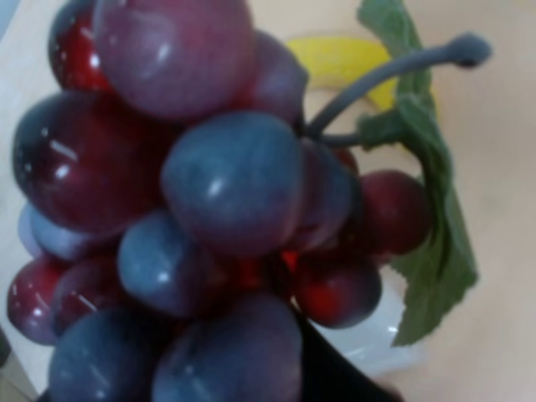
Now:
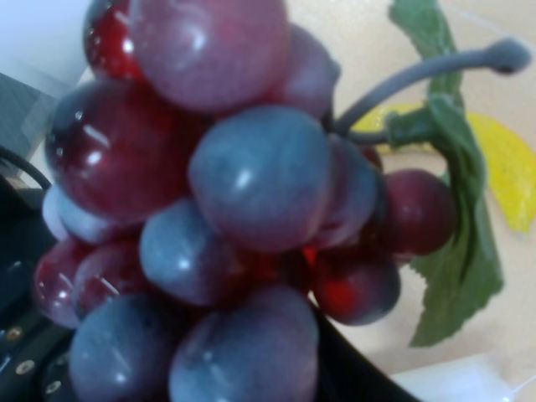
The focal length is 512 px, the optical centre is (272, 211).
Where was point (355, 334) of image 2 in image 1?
hidden
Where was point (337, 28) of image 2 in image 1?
out of view
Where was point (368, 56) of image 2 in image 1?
out of view
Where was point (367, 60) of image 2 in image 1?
out of view
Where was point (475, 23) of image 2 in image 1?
out of view
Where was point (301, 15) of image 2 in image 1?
out of view
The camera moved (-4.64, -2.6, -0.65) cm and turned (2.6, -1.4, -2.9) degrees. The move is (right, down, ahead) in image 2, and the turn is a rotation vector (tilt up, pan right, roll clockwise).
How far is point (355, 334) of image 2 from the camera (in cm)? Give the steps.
In image 1: hidden, so can't triangulate
Estimated depth ~ 35.7 cm
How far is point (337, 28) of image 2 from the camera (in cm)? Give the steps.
In image 1: out of view, so can't triangulate
Estimated depth ~ 42.3 cm
